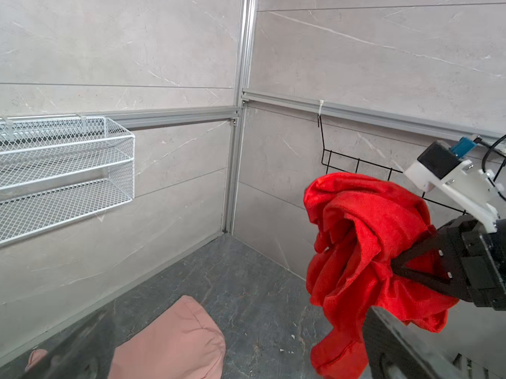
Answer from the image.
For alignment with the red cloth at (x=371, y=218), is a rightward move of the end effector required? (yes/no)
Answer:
yes
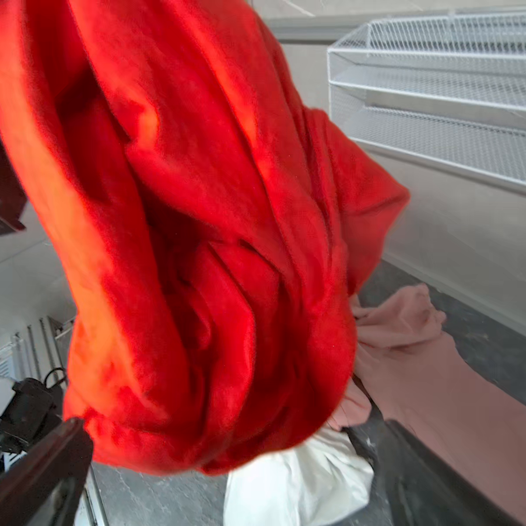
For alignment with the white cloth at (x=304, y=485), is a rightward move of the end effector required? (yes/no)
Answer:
yes
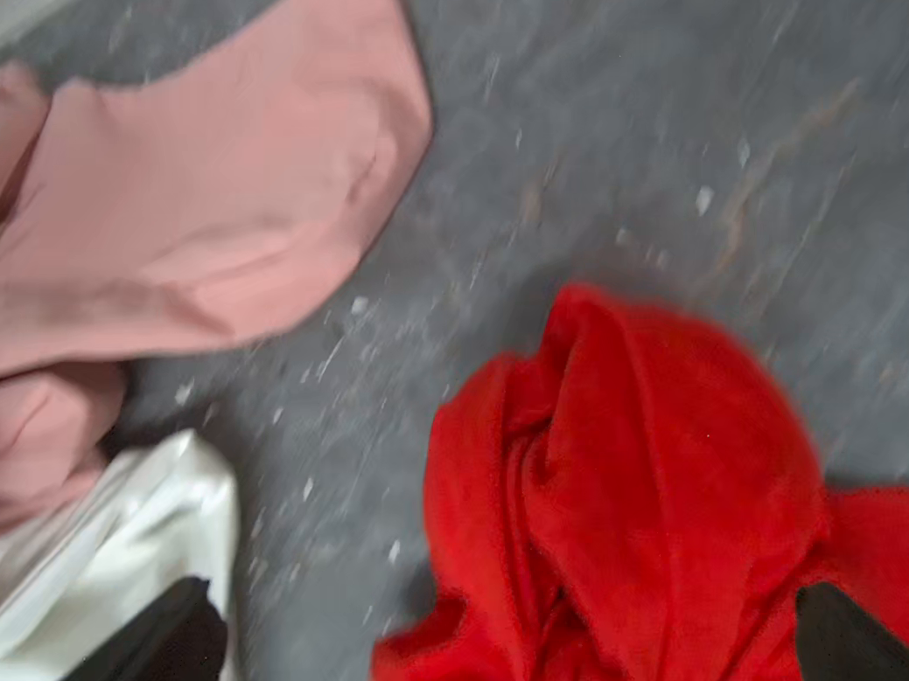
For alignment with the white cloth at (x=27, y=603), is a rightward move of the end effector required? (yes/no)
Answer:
no
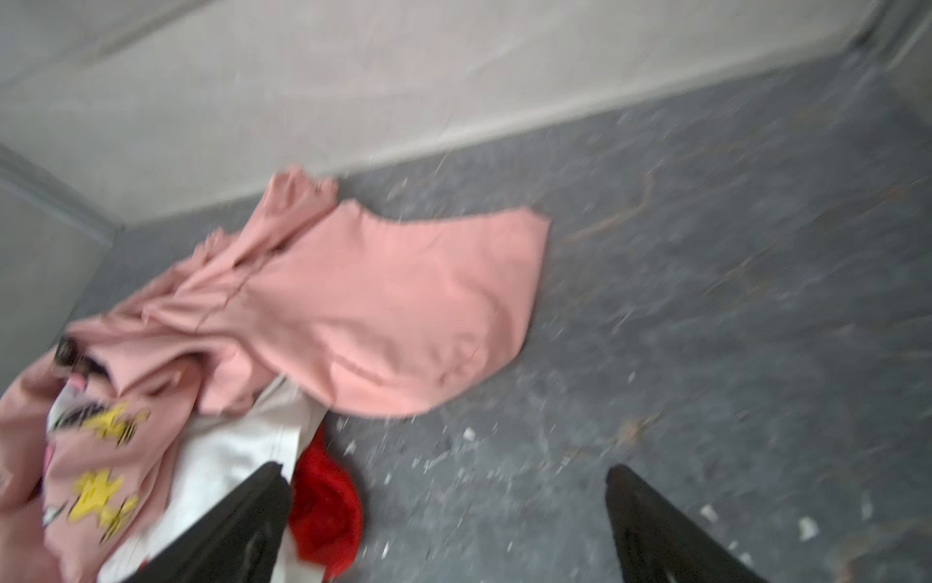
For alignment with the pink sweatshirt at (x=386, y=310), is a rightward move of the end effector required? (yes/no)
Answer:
no
